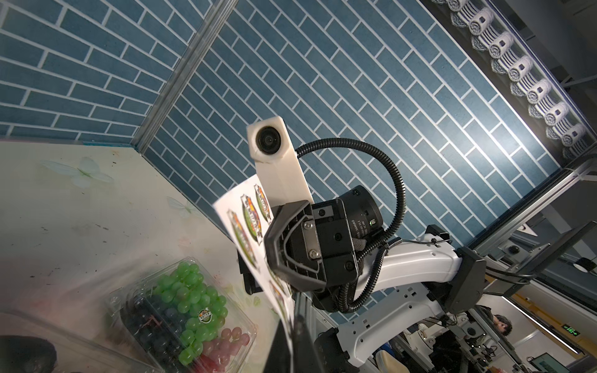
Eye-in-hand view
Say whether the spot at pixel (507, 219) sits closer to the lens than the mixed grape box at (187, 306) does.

No.

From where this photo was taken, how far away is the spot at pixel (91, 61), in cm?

42.7 centimeters.

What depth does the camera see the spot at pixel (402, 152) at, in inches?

23.3 inches.

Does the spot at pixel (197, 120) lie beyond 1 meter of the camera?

No.

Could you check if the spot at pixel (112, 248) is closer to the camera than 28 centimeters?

No.

